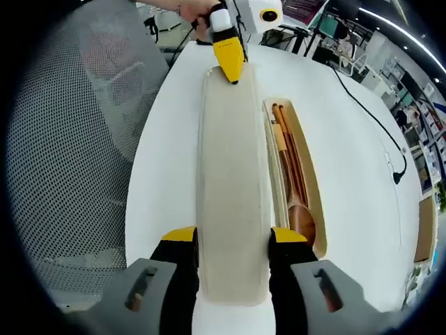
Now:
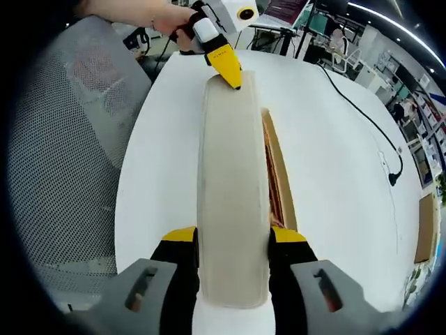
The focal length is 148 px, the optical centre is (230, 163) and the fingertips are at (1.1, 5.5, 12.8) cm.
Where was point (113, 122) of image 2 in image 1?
[127, 110]
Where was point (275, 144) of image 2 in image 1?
[298, 134]
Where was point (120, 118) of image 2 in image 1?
[134, 106]
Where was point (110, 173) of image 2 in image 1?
[121, 166]
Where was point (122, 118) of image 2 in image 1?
[135, 107]
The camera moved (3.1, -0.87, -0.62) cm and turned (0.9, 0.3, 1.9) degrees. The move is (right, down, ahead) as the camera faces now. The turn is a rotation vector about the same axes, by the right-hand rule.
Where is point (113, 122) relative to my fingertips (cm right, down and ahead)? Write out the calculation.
Same point in image 1: (127, 110)
Lens distortion: too large to triangulate
Estimated depth ≈ 19.5 cm
Right of the camera ≈ -20.8 cm
Down from the camera ≈ -7.3 cm
Offset = (right, down, depth) - fingertips = (-20.8, -7.3, 19.5) - (1.1, 5.5, 12.8) = (-21.9, -12.8, 6.7) cm
Between the fingers? no
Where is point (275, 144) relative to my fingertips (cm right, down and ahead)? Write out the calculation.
Same point in image 1: (298, 134)
Lens distortion: too large to triangulate
Estimated depth ≈ 19.8 cm
Right of the camera ≈ 6.3 cm
Down from the camera ≈ -2.7 cm
Offset = (right, down, depth) - fingertips = (6.3, -2.7, 19.8) - (1.1, 5.5, 12.8) = (5.2, -8.2, 7.0) cm
Between the fingers? no
